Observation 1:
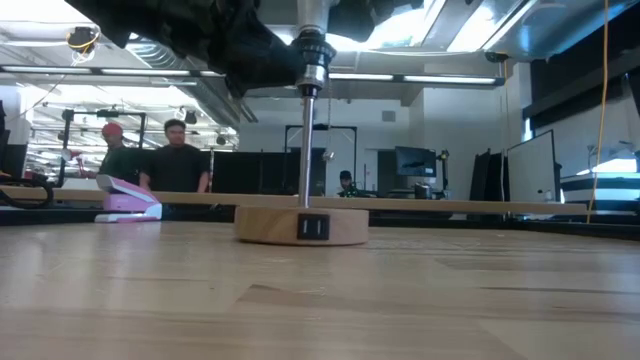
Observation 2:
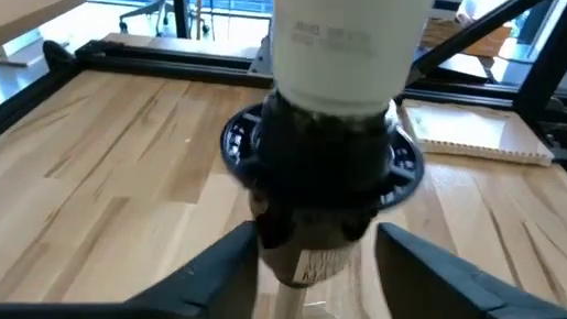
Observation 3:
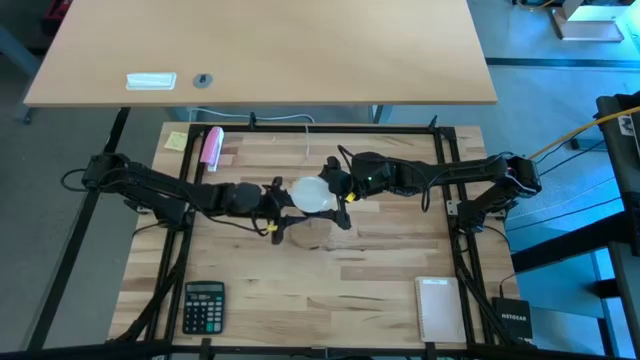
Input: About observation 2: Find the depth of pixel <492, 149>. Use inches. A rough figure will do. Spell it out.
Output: eighteen inches
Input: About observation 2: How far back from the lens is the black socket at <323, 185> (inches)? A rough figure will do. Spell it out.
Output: three inches
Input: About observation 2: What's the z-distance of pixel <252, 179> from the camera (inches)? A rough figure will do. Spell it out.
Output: three inches
